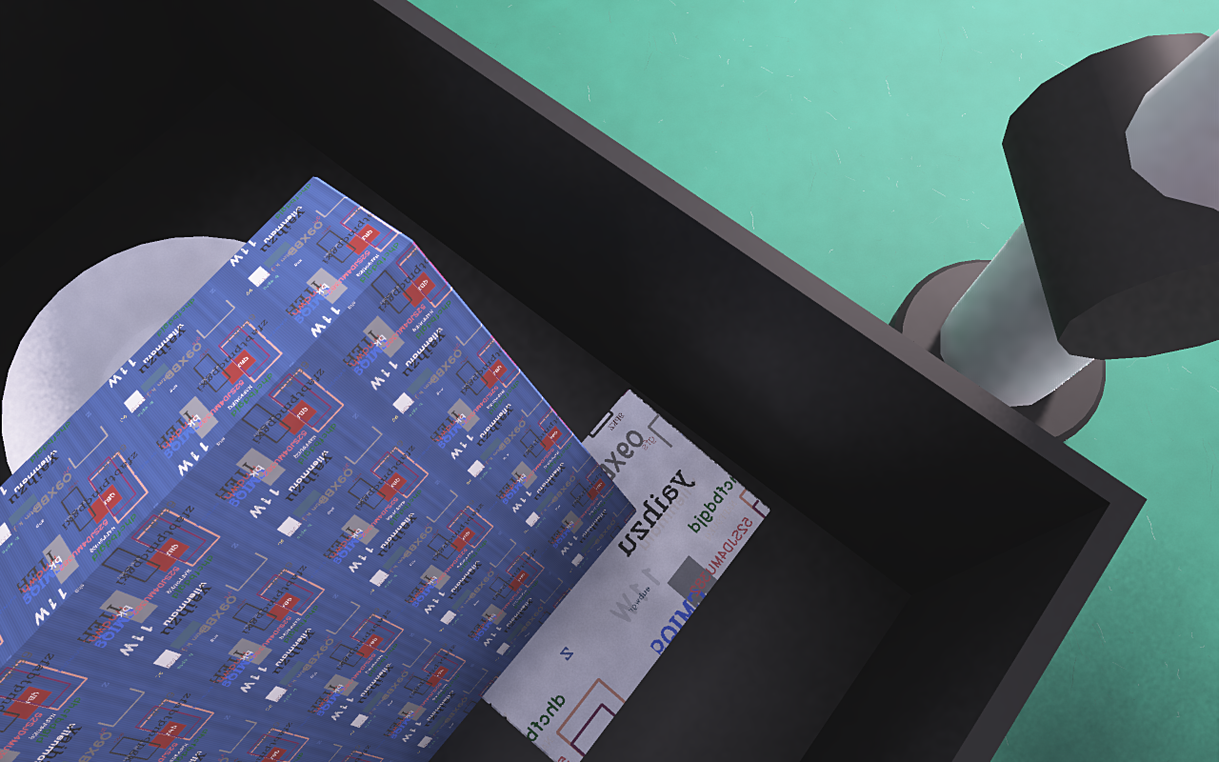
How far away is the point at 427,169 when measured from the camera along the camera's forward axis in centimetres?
51.0

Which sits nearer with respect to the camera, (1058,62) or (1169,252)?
(1169,252)

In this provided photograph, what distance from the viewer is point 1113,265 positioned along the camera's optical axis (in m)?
0.352

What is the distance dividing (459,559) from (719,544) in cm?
16.8

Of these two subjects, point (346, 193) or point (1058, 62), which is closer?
point (346, 193)

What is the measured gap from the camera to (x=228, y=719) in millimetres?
292

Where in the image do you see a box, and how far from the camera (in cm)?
[628,583], 44.9 cm

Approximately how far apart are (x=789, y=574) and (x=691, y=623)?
0.208ft

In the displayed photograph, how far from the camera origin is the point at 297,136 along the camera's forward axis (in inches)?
24.74

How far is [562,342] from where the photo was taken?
570 millimetres

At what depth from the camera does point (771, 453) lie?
48.9 centimetres

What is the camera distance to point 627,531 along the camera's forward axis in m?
0.456

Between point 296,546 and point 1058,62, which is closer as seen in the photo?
point 296,546

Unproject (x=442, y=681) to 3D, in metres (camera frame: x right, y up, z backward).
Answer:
(-0.070, -0.125, -0.371)

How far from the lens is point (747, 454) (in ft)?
1.694

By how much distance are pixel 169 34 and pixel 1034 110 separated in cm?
52.5

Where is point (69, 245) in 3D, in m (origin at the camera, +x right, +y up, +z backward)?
(-0.361, 0.091, -0.595)

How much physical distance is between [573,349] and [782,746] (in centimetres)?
26.2
